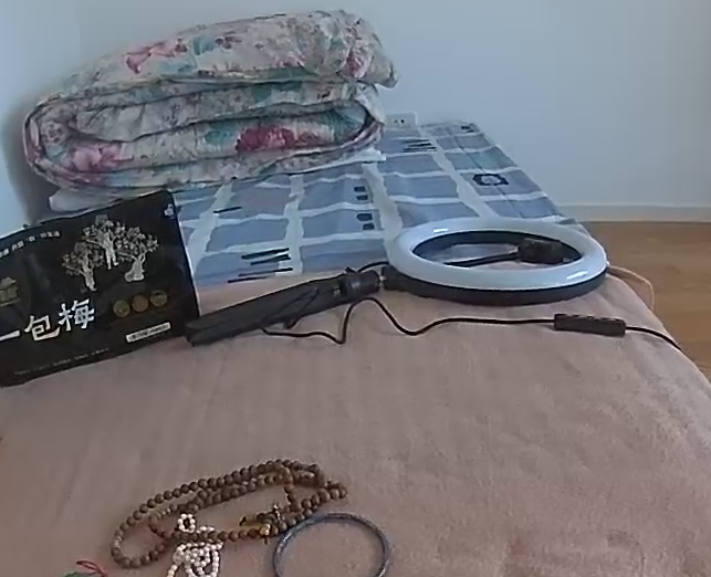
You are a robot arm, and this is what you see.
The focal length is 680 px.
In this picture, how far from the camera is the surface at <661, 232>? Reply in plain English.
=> The distance between the lens and the surface at <661, 232> is 1.86 metres.
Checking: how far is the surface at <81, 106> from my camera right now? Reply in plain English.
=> The z-distance from the camera to the surface at <81, 106> is 1.27 metres.
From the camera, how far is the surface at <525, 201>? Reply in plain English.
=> Seen from the camera, the surface at <525, 201> lies at a depth of 1.09 metres.
